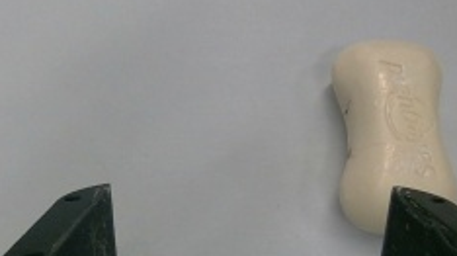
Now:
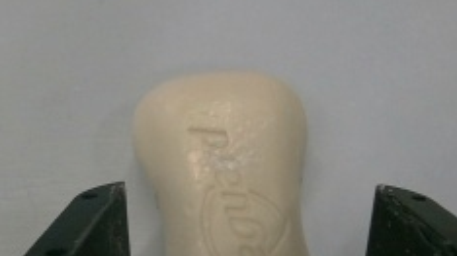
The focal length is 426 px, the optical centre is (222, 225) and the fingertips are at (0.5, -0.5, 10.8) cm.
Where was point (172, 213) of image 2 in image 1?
[365, 105]
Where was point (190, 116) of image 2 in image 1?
[380, 54]
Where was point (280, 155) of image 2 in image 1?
[432, 83]
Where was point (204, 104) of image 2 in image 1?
[387, 50]
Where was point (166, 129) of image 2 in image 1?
[364, 60]
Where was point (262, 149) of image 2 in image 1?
[421, 77]
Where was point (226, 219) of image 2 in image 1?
[400, 110]
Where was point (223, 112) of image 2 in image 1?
[400, 54]
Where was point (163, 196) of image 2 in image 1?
[357, 98]
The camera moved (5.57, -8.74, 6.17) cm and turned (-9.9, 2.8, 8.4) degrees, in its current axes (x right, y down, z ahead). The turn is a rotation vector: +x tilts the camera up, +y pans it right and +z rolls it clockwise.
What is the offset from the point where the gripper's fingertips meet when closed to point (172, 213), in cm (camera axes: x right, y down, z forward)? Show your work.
Match in image 1: (365, 105)
Lens distortion: small
Without the rotation = (365, 105) rotated by (9.9, -2.8, -8.4) degrees = (326, 3)
Shift in y = 3 - 213 = -210 px
Pixels from centre = 3 - 225 = -222 px
Depth = (focal length × move down - pixels from centre × move ahead) / shift = (426 × (-8.74) - (-222) × 6.17) / (-210) = (-3723.24 - (-1369.74)) / (-210) = -2353.5 / (-210) = 11.2 cm
Right of the camera = (x - centre x) × depth / focal length = (172 - 222) × 11.2 / 426 = -1.3 cm
Down from the camera = (y - centre y) × depth / focal length = (213 - 225) × 11.2 / 426 = -0.3 cm
From the fingertips = (right, down, depth) - fingertips = (-1.3, -0.3, 11.2) - (0.5, -0.5, 10.8) = (-1.8, 0.2, 0.4) cm
If I closed now, would that point be between the fingertips? yes
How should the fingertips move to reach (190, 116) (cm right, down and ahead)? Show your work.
Match in image 1: (380, 54)
Lens distortion: small
Without the rotation = (380, 54) rotated by (9.9, -2.8, -8.4) degrees = (336, -57)
Shift in y = -57 - 116 = -173 px
Pixels from centre = -57 - 225 = -282 px
Depth = (focal length × move down - pixels from centre × move ahead) / shift = (426 × (-8.74) - (-282) × 6.17) / (-173) = (-3723.24 - (-1739.94)) / (-173) = -1983.3 / (-173) = 11.5 cm
Right of the camera = (x - centre x) × depth / focal length = (190 - 222) × 11.5 / 426 = -0.9 cm
Down from the camera = (y - centre y) × depth / focal length = (116 - 225) × 11.5 / 426 = -2.9 cm
From the fingertips = (right, down, depth) - fingertips = (-0.9, -2.9, 11.5) - (0.5, -0.5, 10.8) = (-1.4, -2.4, 0.7) cm
If I closed now, would that point be between the fingertips? no
